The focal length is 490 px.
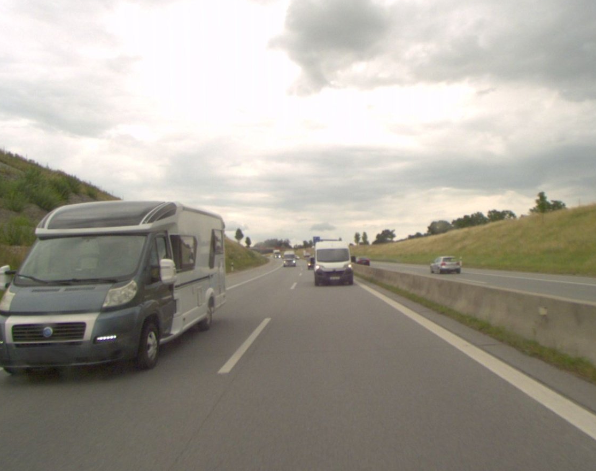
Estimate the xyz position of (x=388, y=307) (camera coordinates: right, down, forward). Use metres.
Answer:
(2.93, 2.30, 15.09)

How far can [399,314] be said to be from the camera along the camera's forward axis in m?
13.2

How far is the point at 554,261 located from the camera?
38.7m

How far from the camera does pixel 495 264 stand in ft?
161

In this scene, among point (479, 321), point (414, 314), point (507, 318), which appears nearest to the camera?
point (507, 318)

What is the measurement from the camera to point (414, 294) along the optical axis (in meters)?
17.1

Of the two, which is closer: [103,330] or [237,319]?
[103,330]

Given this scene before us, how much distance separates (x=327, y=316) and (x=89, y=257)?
6602 mm

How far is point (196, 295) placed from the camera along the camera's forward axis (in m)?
9.69

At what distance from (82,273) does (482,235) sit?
7288 centimetres

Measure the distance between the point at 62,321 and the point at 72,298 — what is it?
39 centimetres

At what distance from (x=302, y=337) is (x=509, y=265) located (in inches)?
1595

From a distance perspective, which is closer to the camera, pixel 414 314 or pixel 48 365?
pixel 48 365

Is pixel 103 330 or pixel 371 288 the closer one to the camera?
pixel 103 330

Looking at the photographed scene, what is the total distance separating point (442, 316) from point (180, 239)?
677cm

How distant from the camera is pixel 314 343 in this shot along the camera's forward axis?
9.22 m

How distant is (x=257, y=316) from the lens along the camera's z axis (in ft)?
46.0

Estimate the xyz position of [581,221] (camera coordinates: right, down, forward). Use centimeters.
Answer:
(2897, -129, 4784)

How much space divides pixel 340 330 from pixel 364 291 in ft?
37.6

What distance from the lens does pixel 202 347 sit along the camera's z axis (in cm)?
944

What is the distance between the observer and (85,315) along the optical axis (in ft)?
21.7

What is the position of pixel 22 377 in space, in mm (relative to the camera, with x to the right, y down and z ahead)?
(-3552, 1863, 6441)

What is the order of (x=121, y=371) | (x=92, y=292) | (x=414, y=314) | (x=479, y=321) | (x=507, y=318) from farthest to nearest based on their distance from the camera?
1. (x=414, y=314)
2. (x=479, y=321)
3. (x=507, y=318)
4. (x=121, y=371)
5. (x=92, y=292)
